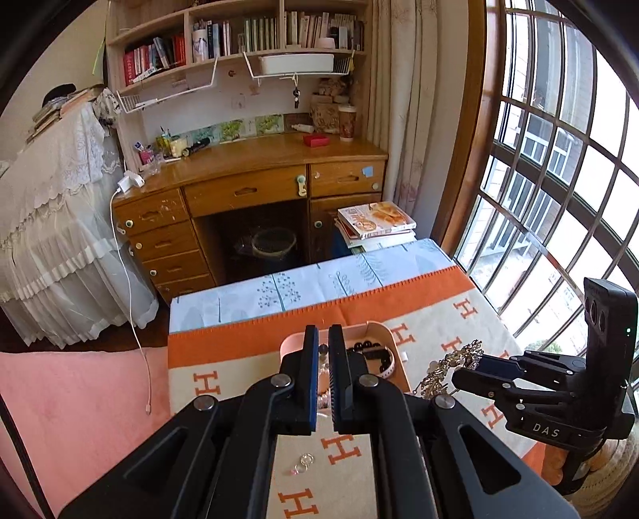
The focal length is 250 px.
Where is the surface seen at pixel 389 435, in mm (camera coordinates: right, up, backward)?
(19, -43, -52)

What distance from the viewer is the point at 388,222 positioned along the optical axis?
0.85 m

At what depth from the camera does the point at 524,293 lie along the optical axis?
25.10 inches

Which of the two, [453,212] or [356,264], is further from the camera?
[453,212]

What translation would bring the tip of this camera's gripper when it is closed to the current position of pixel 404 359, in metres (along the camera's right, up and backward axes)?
(0.141, -0.109, -0.232)

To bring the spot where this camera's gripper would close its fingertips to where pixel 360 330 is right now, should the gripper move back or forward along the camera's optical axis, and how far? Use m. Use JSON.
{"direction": "forward", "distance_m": 0.268}

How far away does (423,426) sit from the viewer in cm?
6.2

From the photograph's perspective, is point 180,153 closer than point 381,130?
No

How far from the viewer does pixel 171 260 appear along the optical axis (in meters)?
1.01

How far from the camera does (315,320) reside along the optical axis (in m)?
0.45

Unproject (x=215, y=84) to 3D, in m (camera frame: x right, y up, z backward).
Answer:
(-0.535, 0.977, -0.927)

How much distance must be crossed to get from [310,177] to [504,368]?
2.980 ft

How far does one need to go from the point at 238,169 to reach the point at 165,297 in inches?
31.84

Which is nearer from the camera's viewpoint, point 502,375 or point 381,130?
point 502,375

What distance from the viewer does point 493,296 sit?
31.39 inches

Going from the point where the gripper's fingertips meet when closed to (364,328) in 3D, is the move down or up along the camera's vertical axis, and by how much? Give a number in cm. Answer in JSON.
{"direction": "down", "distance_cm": 6.2}

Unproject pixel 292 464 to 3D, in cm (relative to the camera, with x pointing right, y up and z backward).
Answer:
(-3.7, -27.7, -27.0)

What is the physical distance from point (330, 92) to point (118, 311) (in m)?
1.62

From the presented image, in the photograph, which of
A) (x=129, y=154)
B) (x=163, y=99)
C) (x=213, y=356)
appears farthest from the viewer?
(x=129, y=154)

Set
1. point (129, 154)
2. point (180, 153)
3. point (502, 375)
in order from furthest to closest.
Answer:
1. point (180, 153)
2. point (129, 154)
3. point (502, 375)

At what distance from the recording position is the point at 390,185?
1.01 m

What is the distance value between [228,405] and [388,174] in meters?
1.07

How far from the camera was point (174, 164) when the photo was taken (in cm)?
94.0

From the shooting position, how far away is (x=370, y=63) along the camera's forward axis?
0.77 metres

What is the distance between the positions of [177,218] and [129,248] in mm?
324

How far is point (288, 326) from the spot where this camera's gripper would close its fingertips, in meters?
0.32

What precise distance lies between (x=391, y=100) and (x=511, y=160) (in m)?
0.50
